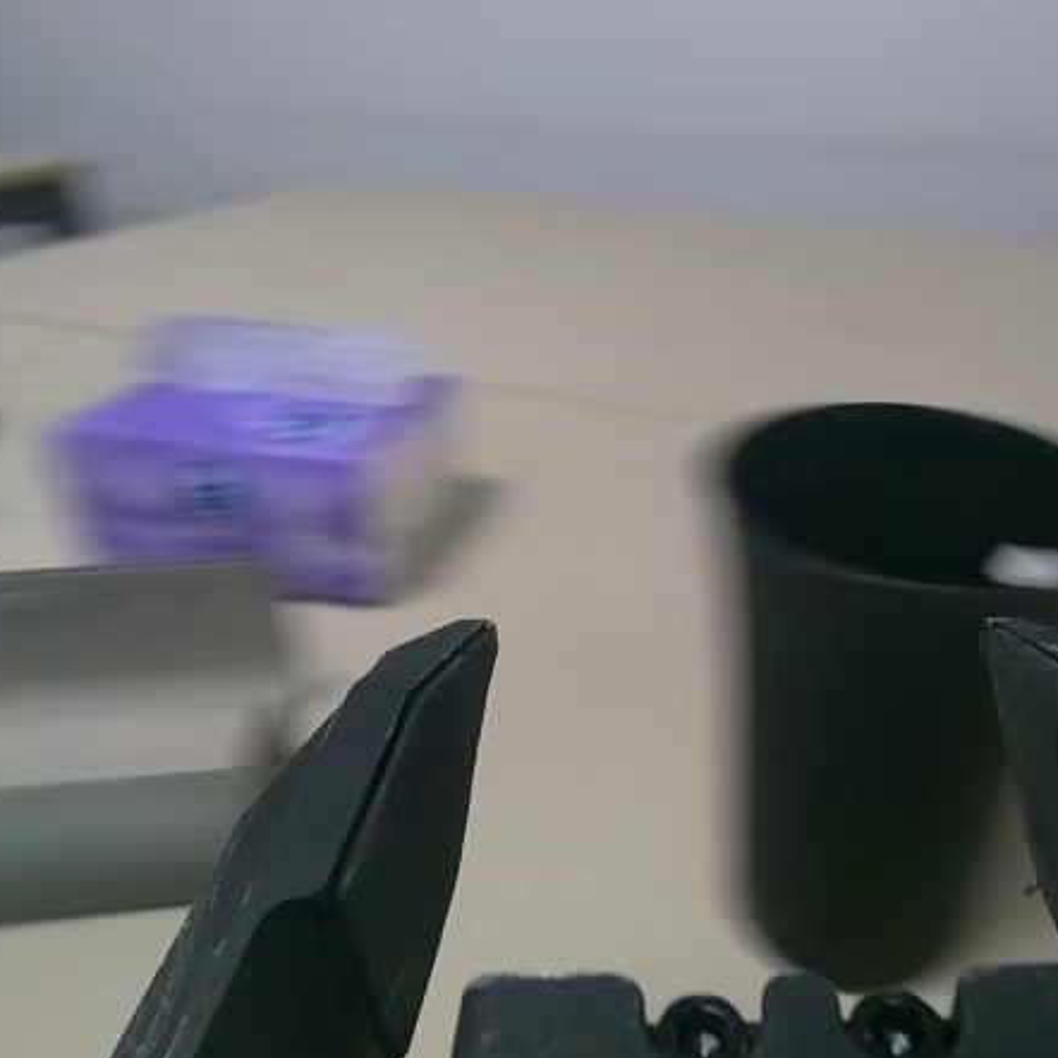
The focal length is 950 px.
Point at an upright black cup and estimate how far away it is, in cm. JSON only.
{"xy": [903, 695], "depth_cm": 17.3}
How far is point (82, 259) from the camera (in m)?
0.871
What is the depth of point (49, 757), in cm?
28.1
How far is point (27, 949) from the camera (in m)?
0.224
